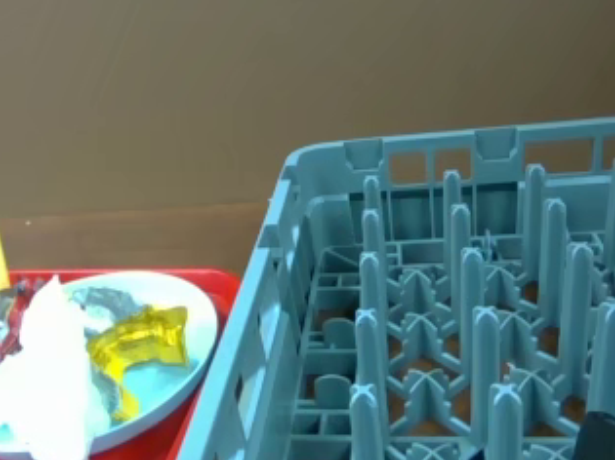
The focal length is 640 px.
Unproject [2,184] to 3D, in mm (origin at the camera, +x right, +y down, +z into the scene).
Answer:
(-339, -51, 683)

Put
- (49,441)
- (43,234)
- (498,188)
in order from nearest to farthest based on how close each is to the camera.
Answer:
(49,441)
(498,188)
(43,234)

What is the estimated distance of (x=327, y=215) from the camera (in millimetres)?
472

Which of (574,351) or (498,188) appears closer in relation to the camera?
(574,351)

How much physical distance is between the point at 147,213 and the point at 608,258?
437 mm

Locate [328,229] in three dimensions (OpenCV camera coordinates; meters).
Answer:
(0.015, -0.001, 0.474)

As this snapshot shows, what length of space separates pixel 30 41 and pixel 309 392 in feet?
1.51

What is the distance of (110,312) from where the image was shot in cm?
39.7

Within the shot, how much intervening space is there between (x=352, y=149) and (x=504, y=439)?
10.30 inches

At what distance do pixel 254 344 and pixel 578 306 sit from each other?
0.17 metres

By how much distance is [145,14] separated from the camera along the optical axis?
583mm

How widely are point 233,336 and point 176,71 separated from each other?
0.40 m

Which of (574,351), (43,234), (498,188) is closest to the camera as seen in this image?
(574,351)

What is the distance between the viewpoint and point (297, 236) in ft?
1.34

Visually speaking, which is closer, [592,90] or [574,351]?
[574,351]

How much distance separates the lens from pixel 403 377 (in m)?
0.37

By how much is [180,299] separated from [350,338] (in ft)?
0.44

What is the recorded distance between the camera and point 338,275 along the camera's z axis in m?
0.45

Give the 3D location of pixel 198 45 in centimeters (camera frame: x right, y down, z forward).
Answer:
(-10.4, -17.5, 59.1)

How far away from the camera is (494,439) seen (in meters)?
0.26

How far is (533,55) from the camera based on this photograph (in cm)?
56.5

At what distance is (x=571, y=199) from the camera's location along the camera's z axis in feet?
1.49

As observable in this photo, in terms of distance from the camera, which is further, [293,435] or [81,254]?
[81,254]
